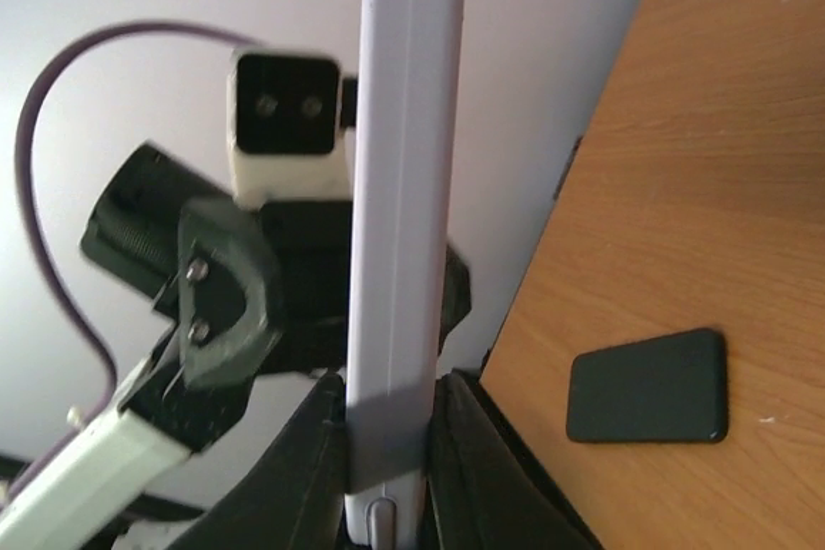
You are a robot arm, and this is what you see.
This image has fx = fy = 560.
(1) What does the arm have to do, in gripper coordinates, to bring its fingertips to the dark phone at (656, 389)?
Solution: 18.1 cm right, 21.3 cm down, 20.8 cm forward
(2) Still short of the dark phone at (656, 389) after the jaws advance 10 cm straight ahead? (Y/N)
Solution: Y
